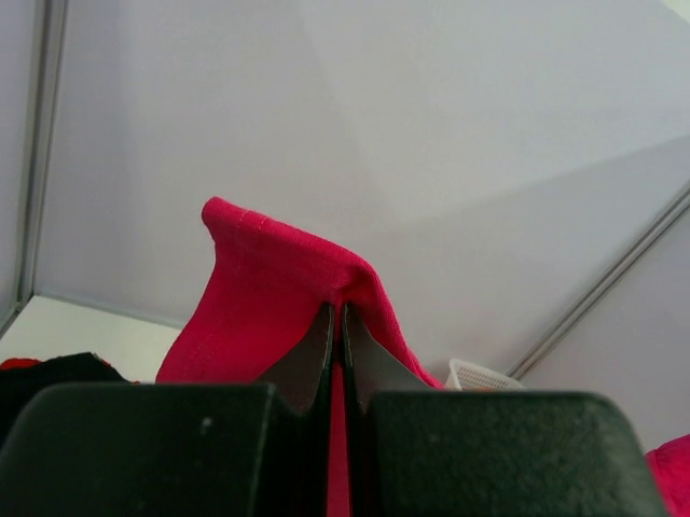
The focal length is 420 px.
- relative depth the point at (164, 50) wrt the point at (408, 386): 550 mm
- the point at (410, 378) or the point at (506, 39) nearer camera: The point at (410, 378)
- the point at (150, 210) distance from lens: 771 mm
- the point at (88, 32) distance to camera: 603 mm
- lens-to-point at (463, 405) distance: 34 mm
